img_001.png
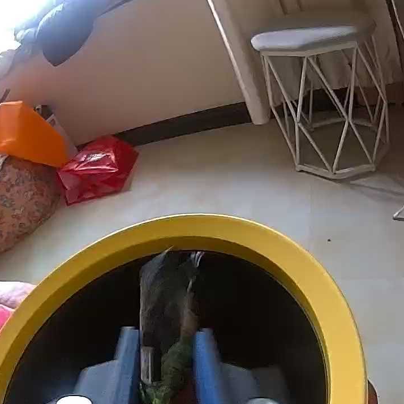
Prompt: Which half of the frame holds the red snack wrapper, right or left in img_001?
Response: left

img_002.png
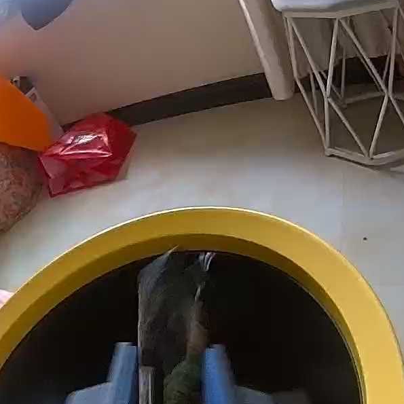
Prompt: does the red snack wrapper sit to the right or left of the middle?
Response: left

